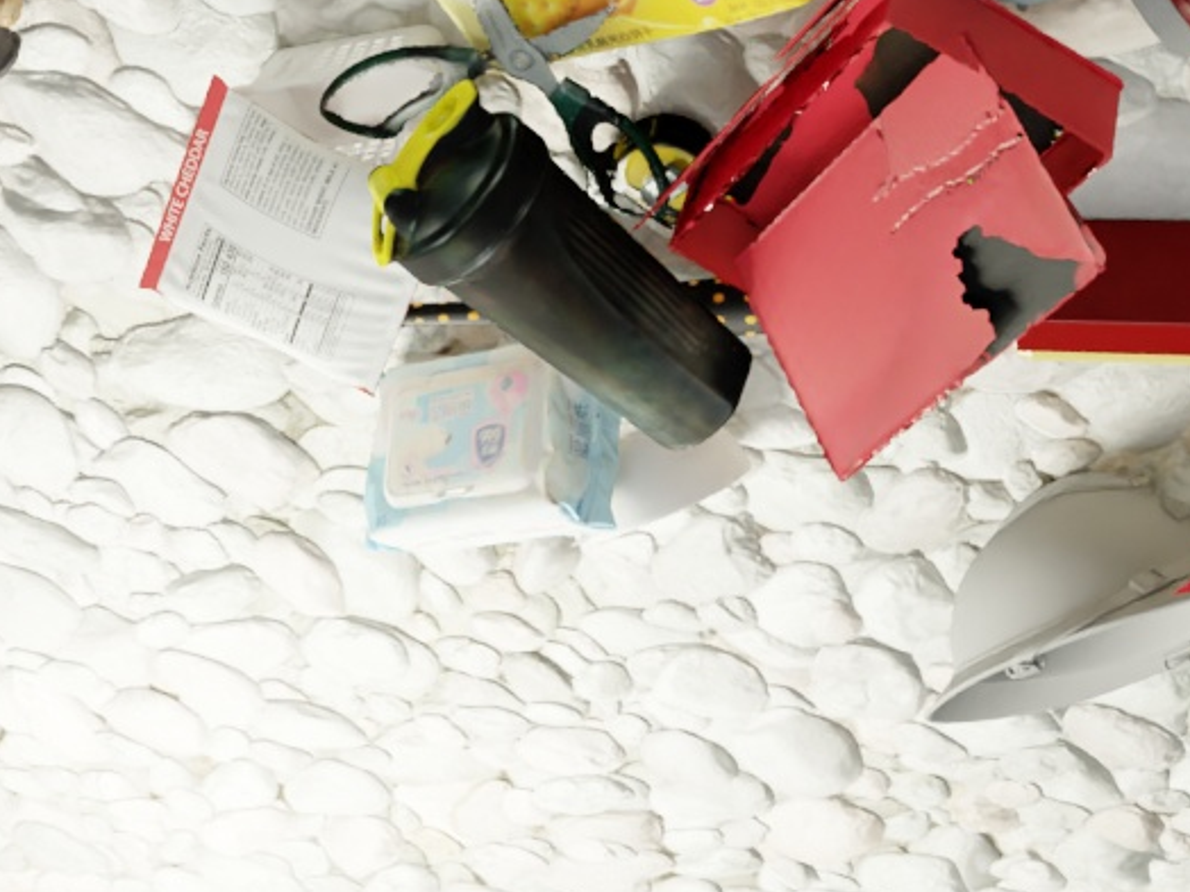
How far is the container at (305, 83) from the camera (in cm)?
113.8
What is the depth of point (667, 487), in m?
1.233
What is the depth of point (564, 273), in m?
1.019
